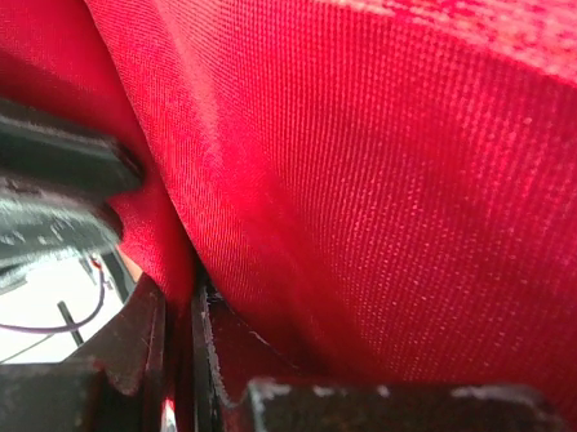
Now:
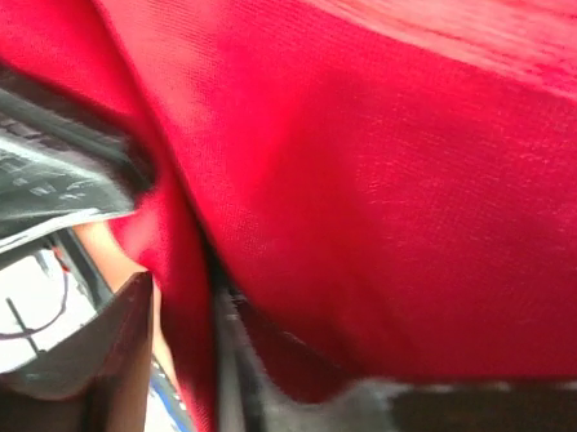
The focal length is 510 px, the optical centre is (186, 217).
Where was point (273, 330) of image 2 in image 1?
on the gripper
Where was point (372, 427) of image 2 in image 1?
on the gripper
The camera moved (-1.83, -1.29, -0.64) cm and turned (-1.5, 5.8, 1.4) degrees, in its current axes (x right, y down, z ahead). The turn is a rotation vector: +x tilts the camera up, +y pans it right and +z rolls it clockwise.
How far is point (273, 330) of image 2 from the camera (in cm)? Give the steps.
Match in image 1: it moves with the camera, so can't triangulate
Depth by eye ≈ 9.6 cm
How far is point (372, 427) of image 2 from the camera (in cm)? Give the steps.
Match in image 1: it moves with the camera, so can't triangulate
Depth by eye ≈ 4.1 cm
